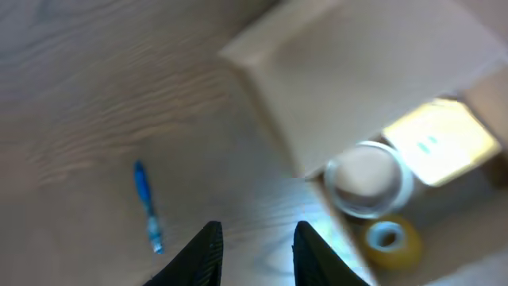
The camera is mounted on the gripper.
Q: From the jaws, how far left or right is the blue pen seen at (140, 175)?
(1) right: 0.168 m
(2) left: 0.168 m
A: (2)
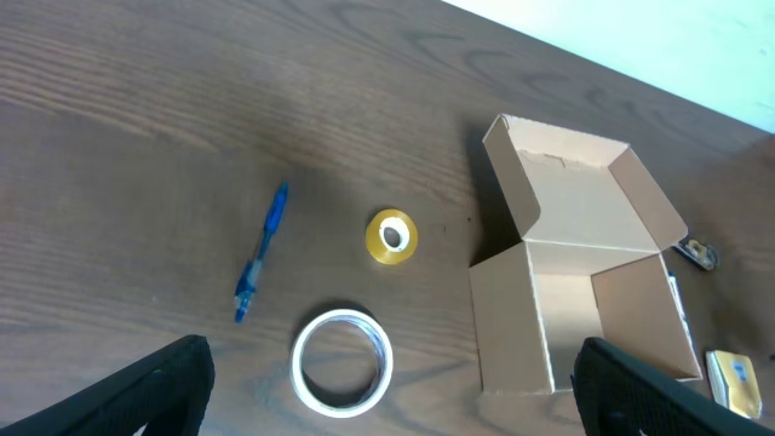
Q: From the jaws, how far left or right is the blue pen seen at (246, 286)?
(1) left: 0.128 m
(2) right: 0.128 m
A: (1)
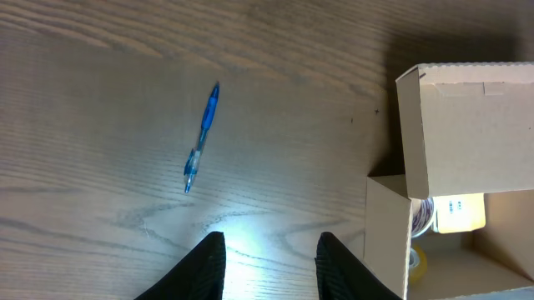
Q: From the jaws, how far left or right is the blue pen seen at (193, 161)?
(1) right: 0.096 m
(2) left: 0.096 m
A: (2)
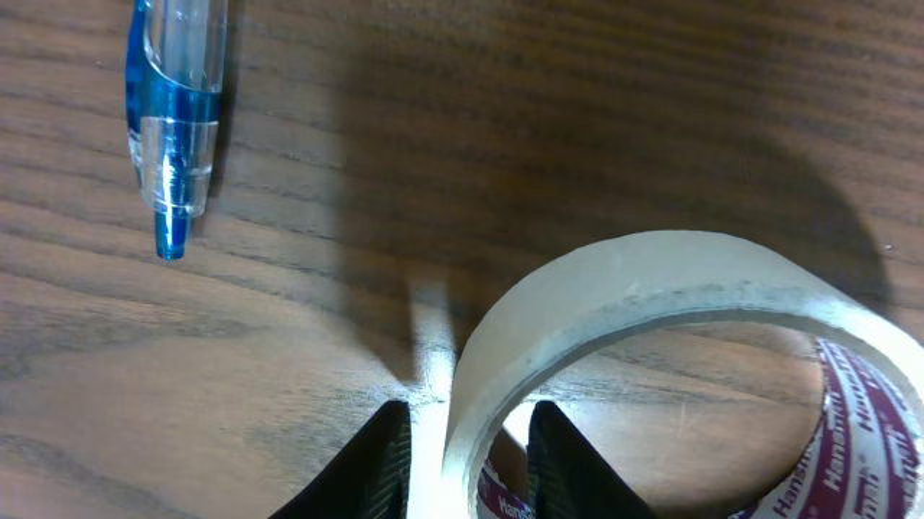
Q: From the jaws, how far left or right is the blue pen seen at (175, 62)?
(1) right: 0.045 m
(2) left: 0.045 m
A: (2)
